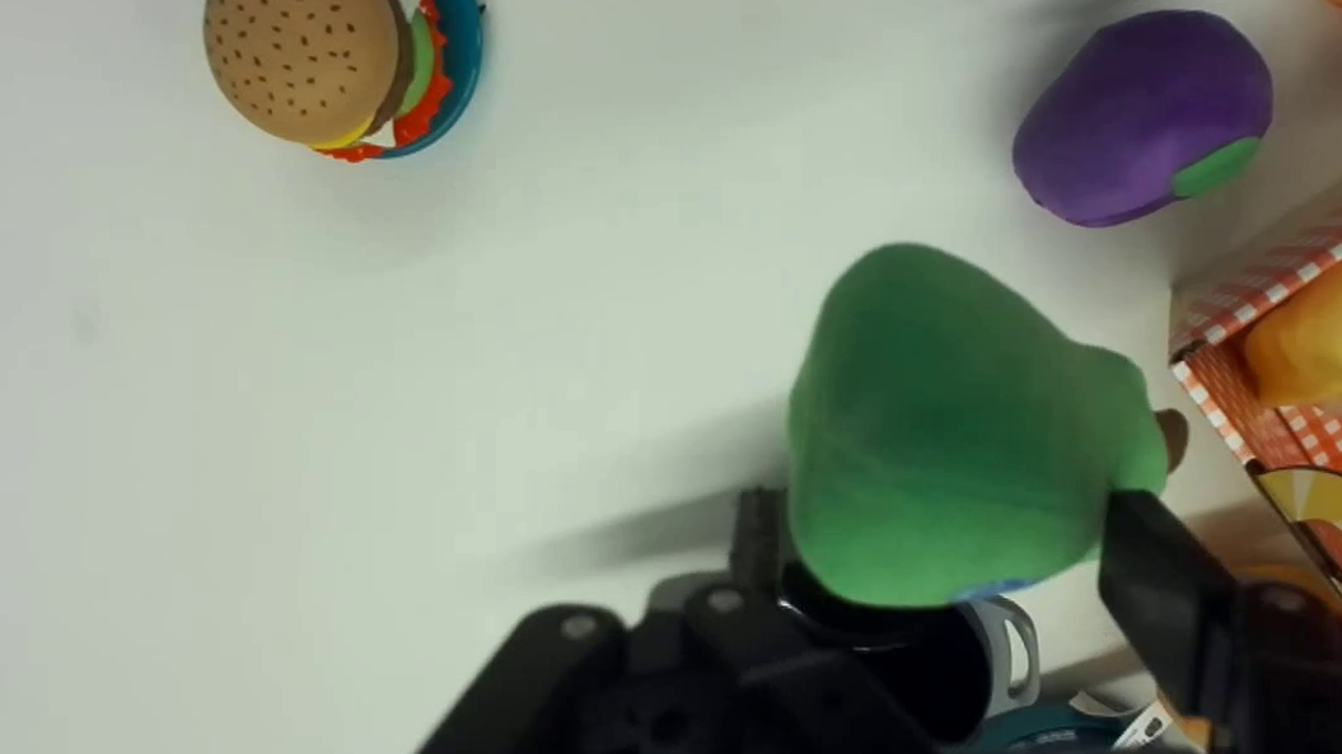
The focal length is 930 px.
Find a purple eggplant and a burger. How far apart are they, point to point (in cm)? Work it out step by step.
Purple eggplant: at (1141, 117), depth ~ 31.1 cm
Burger: at (304, 52), depth ~ 31.8 cm
Gap across the image ~ 28.3 cm
Depth gap = 31.8 - 31.1 = 0.7 cm
Distance = sqrt(gap across the image**2 + depth gap**2) = sqrt(28.3**2 + 0.7**2) = 28.3 cm
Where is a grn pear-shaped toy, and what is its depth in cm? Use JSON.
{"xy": [950, 421], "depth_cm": 14.5}
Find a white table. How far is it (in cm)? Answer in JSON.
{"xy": [519, 346], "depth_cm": 41.8}
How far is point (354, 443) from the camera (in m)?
0.442
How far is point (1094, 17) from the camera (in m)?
0.354
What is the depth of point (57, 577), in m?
0.483
